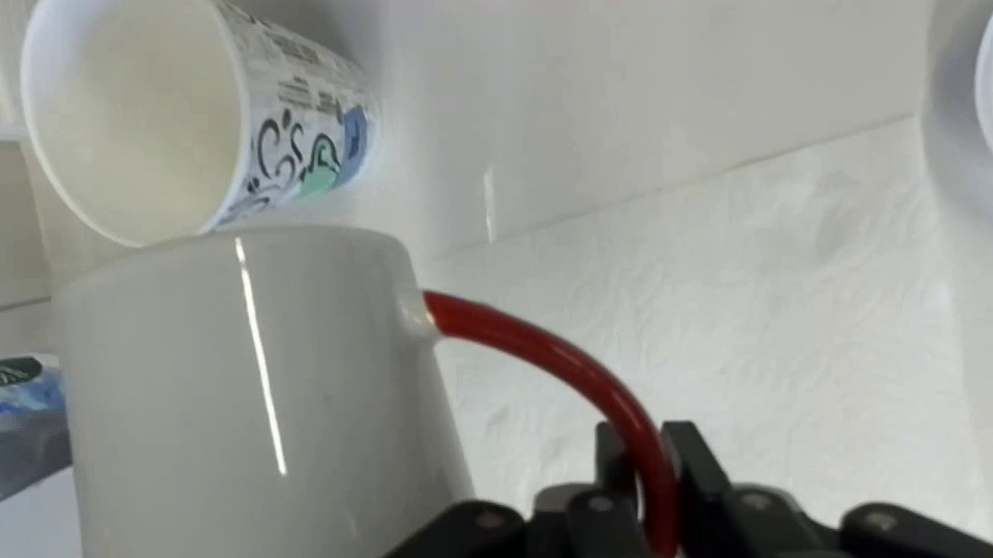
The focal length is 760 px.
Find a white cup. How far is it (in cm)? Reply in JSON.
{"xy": [199, 115], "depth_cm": 25.8}
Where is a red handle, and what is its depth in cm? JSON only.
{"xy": [470, 321], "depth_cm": 15.2}
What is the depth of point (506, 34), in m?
0.31
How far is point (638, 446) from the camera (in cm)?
15.0
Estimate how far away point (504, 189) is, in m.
0.33
